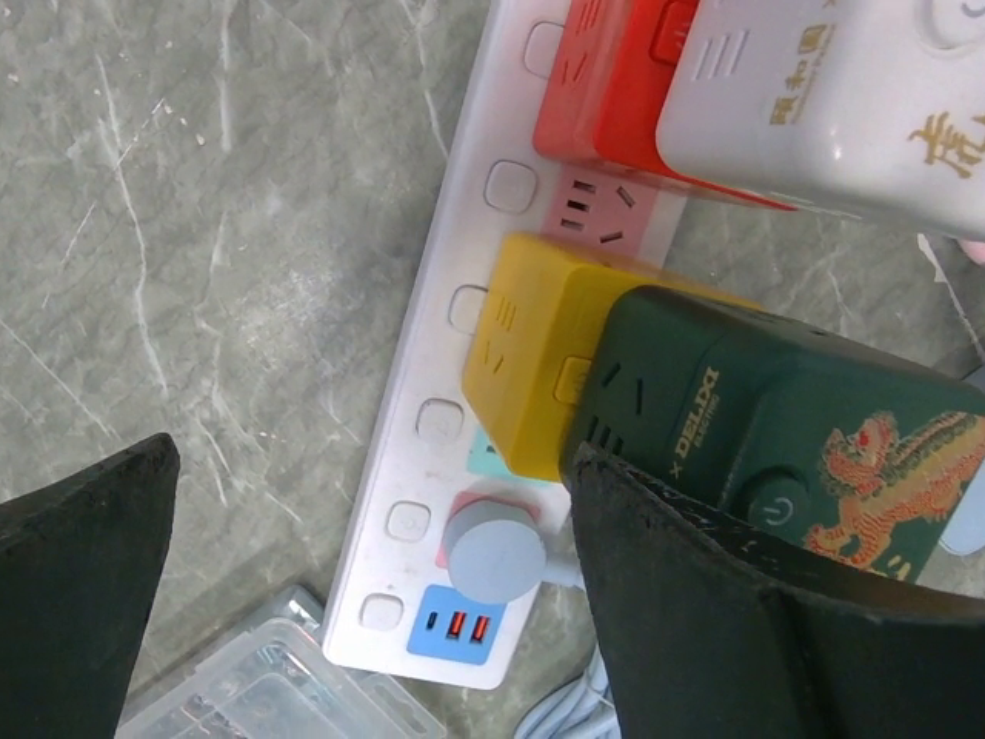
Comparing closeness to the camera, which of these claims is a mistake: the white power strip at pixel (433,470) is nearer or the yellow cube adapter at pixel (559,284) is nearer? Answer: The white power strip is nearer.
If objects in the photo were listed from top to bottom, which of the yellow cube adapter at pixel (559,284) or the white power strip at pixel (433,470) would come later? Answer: The white power strip.
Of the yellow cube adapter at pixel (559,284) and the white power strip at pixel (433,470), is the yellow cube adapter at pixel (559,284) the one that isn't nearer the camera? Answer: No.
